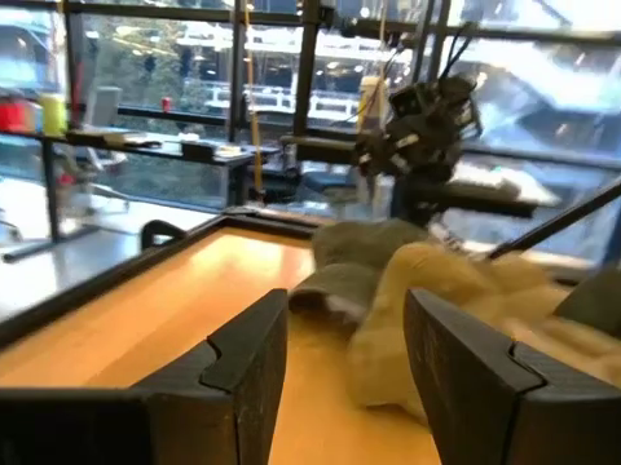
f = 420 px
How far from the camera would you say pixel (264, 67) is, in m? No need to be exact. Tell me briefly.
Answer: I'd estimate 3.5 m.
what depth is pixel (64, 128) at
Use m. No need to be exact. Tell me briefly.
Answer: Approximately 2.4 m.
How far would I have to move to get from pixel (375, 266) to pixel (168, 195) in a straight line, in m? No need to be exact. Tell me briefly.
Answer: Roughly 3.8 m in a straight line.
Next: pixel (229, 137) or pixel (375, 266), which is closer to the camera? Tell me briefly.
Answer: Pixel (375, 266), I think.
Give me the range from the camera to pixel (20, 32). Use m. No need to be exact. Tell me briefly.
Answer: Estimated at 3.9 m.
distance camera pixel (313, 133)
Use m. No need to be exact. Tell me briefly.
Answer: The depth is 1.3 m.
